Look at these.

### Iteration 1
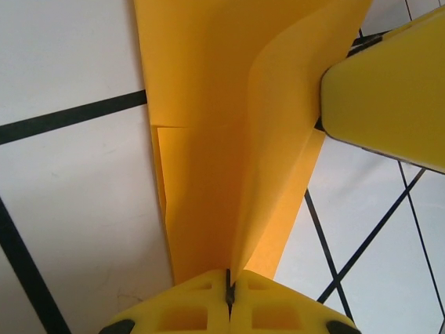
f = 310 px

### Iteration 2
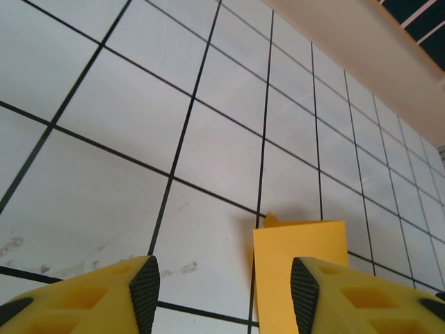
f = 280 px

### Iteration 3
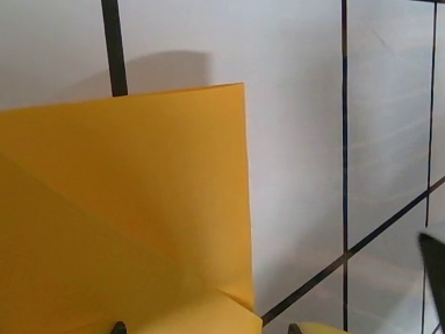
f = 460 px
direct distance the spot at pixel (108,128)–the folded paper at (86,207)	1.6cm
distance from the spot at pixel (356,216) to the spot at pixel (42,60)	14.2cm
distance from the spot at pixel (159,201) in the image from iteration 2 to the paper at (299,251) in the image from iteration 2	13.2cm
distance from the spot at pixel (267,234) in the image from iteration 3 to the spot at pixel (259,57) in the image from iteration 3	5.2cm
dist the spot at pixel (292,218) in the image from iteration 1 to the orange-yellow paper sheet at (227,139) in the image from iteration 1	4.4cm
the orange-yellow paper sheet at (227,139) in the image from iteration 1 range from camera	10.4cm
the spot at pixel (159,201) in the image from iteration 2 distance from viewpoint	22.8cm
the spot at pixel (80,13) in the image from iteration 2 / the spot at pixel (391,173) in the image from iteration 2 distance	53.7cm
